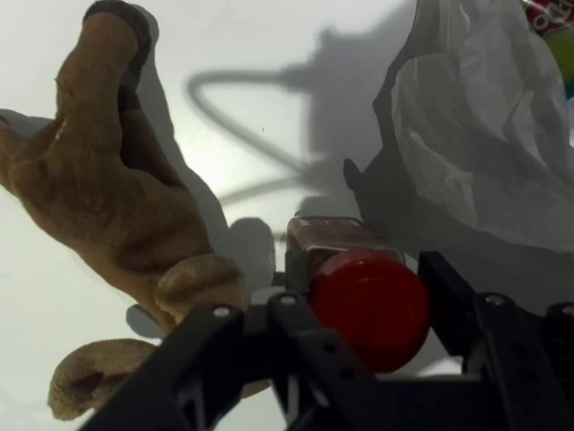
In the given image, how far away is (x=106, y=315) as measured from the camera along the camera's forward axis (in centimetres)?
27.8

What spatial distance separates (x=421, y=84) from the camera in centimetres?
17.3

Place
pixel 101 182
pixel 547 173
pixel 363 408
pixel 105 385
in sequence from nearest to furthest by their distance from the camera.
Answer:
pixel 363 408, pixel 547 173, pixel 101 182, pixel 105 385

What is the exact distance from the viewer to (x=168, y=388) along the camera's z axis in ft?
0.294

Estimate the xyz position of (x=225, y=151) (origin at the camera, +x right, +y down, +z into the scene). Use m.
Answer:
(-0.036, -0.038, 0.258)

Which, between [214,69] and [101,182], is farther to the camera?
[214,69]

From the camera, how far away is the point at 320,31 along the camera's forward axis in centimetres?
24.6

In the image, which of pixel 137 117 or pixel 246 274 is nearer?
pixel 137 117

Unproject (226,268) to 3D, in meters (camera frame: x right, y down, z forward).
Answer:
(-0.028, 0.025, 0.203)

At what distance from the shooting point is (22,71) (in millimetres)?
253

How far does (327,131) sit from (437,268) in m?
0.128

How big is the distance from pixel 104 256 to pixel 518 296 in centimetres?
24.2

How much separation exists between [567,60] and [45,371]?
34.7 cm

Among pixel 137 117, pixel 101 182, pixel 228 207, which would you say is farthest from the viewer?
pixel 228 207

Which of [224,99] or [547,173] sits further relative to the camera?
[224,99]

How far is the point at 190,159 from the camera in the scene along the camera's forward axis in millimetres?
259

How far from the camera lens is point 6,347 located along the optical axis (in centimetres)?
28.3

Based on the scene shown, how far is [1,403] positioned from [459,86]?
0.332 meters

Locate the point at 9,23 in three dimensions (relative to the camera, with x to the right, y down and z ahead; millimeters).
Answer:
(-157, -108, 248)

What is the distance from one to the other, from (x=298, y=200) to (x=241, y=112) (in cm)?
6.1

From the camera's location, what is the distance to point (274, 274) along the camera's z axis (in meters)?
0.270

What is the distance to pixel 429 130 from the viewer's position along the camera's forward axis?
0.597ft

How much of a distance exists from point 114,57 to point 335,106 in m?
0.119
